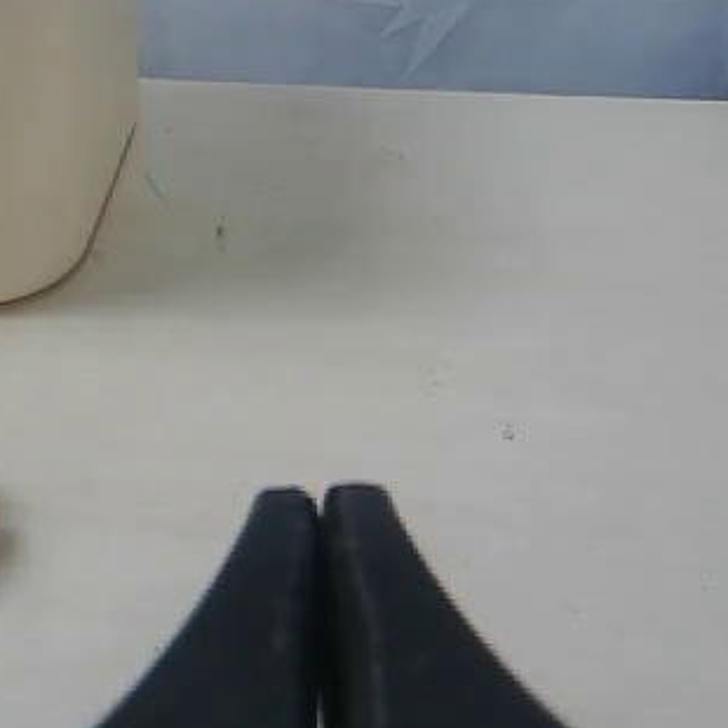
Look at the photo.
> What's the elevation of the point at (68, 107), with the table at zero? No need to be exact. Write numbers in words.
Eight centimetres
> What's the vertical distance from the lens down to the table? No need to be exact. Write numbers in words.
Twenty-eight centimetres
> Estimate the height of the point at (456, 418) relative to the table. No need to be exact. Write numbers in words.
Zero centimetres
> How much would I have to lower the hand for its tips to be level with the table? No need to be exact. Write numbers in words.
Nineteen centimetres
